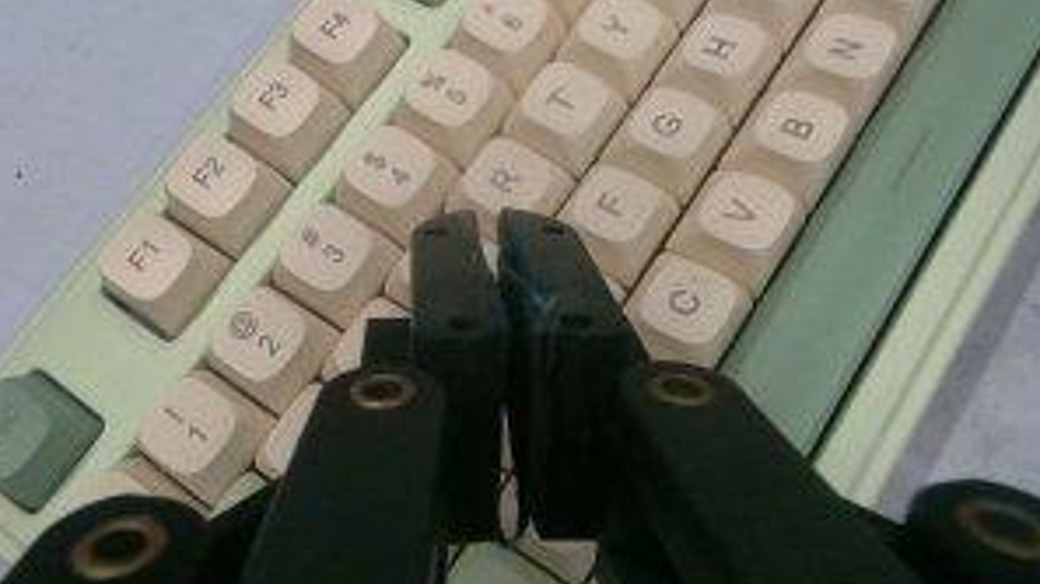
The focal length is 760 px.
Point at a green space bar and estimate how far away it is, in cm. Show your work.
Pixel: (817, 323)
Edges: (863, 136), (957, 190)
Span in the image = sqrt((957 - 863)^2 + (190 - 136)^2) = 108 px
Real span ≈ 1.7 cm
Depth = focal length * real span / span in the image = 760 * 1.7 / 108 = 12.0 cm
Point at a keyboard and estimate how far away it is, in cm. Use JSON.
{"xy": [775, 89], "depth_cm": 13.7}
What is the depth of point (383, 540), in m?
0.06
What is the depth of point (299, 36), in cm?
14.5
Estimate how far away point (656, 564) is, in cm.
7.6
